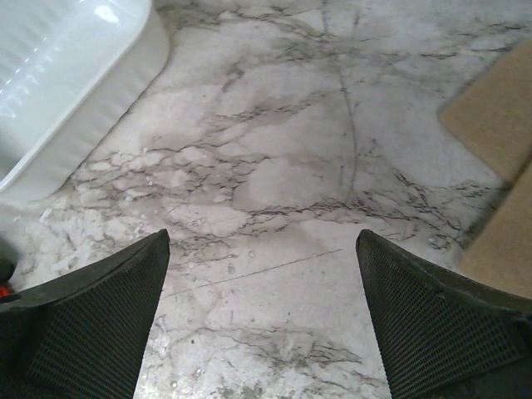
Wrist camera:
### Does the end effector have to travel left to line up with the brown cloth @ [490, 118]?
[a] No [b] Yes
[a] No

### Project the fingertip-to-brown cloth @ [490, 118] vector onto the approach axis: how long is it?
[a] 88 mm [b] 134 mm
[b] 134 mm

